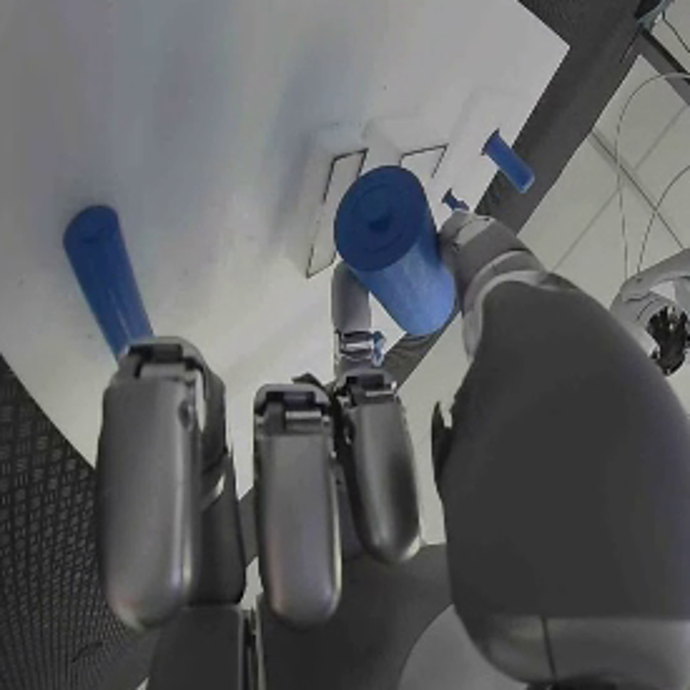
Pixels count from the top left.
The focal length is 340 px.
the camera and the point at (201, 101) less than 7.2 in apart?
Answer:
Yes.
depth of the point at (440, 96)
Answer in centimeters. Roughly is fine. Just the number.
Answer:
15
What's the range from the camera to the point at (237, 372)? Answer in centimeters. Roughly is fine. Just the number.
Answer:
19
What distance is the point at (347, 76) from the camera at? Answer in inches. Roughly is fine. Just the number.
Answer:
4
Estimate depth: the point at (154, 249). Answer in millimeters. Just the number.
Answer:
95
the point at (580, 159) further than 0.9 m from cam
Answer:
Yes.
